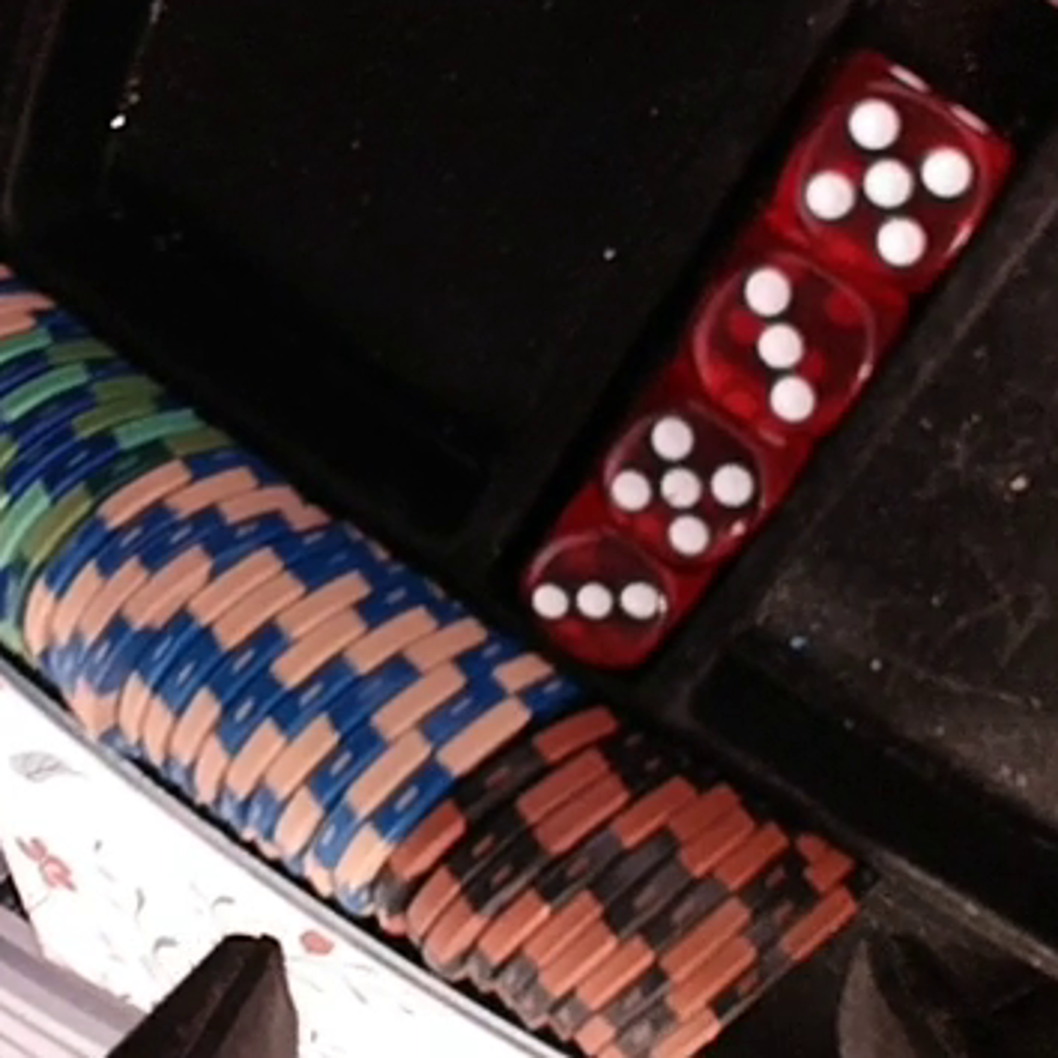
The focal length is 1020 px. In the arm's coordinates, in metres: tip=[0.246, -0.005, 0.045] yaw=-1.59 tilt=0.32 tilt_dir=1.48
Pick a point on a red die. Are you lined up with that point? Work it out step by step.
Red die: pixel (895, 171)
Where the gripper would land: (576, 969)
Gap right in the image ≈ 0.021 m
Gap up in the image ≈ 0.076 m
Image right, in the arm's axes = (cos(yaw), sin(yaw)) = (cos(-1.59), sin(-1.59)) = (-0.019, -1.000)
Image up, in the arm's axes = (-sin(yaw), cos(yaw)) = (1.000, -0.019)
Move = gap right · image right + gap up · image up = 0.021 · (-0.019, -1.000) + 0.076 · (1.000, -0.019) = (0.076, -0.022) m
Goal = tip + move = (0.246, -0.005) + (0.076, -0.022) = (0.322, -0.027) m
Distance to move = √(0.076² + (-0.022)²) = 0.079 m
Lined up (within 0.02 m)? 0.079 ≥ 0.02, so no
